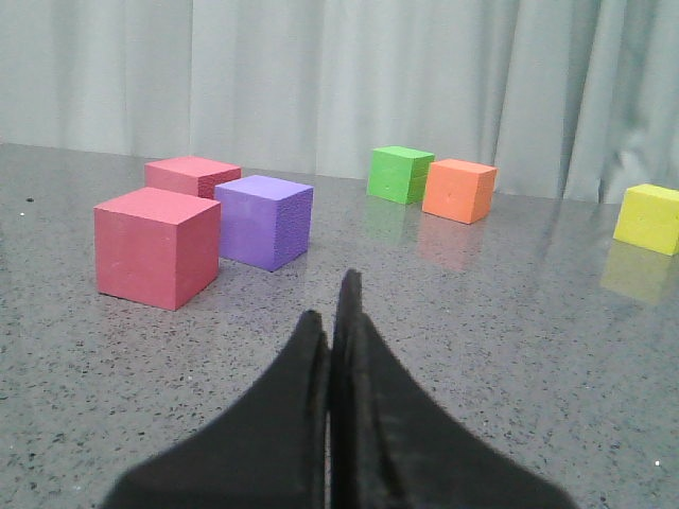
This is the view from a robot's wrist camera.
Please report the distance between the lens and point (x=516, y=319). Approx. 381 millimetres.
need distance point (x=516, y=319) to point (x=661, y=318) Approx. 124 millimetres.
How far away from the viewer does point (x=430, y=480) sit? Approx. 57 millimetres.
how far point (x=122, y=270) from point (x=430, y=480) Approx. 328 millimetres.
